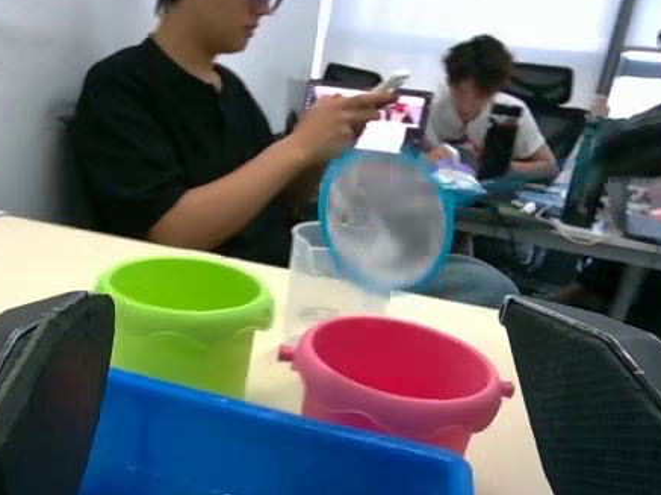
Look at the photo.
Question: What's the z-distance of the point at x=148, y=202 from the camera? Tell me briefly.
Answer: Along the camera's viewing axis, the point at x=148, y=202 is 878 millimeters out.

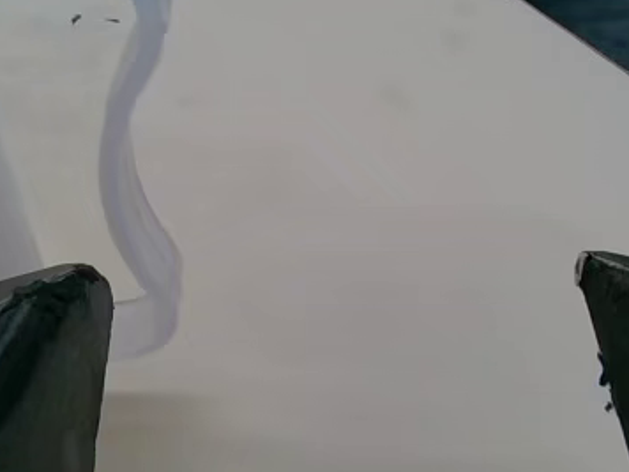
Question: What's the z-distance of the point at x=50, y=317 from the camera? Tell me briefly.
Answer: Along the camera's viewing axis, the point at x=50, y=317 is 73 millimeters out.

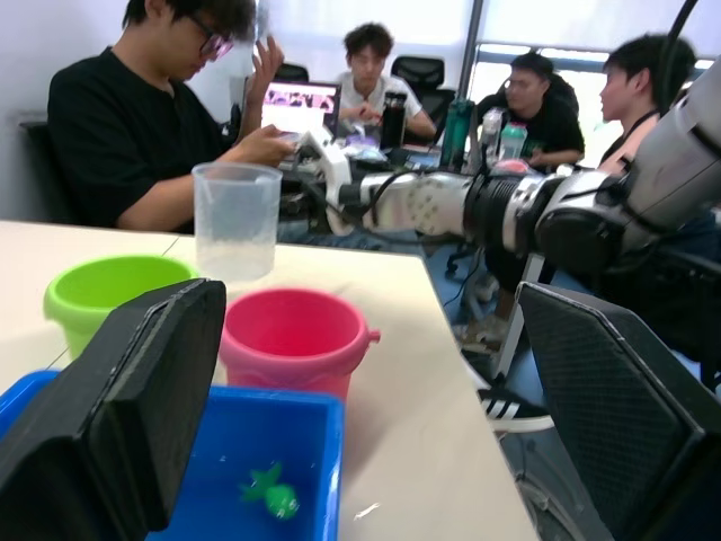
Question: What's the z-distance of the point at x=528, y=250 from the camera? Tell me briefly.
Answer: Along the camera's viewing axis, the point at x=528, y=250 is 395 millimeters out.

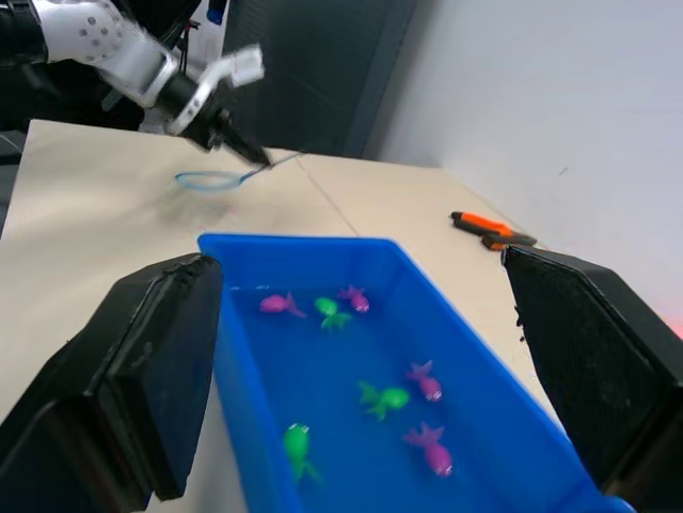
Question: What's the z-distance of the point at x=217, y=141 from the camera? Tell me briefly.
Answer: Along the camera's viewing axis, the point at x=217, y=141 is 446 millimeters out.

